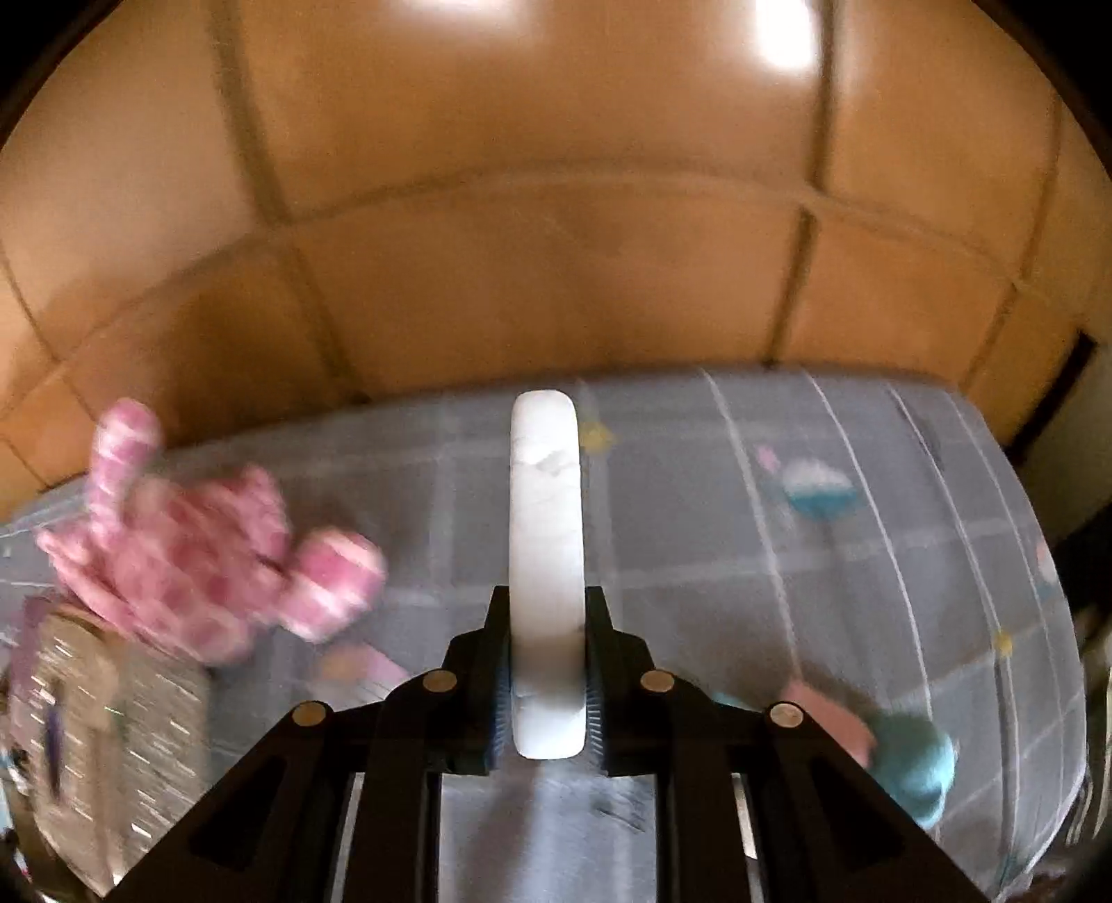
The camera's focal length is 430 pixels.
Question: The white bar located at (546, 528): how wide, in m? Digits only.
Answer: 0.019

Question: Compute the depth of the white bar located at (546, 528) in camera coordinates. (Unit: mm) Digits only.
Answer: 108

